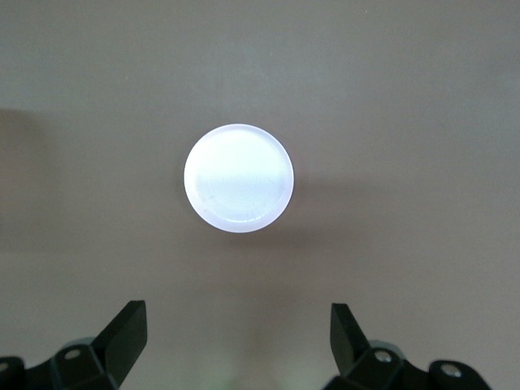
**Question:** up or down in the picture so the gripper points at the white plate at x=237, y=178
1) up
2) down
**Answer:** 1

**Question:** Which side of the fingers is the white plate on, and how far over?
1) 1.1 in left
2) 1.1 in right
**Answer:** 1

**Question:** 30 in forward along the gripper axis — would that still leave it short of the white plate?
1) Yes
2) No
**Answer:** 2

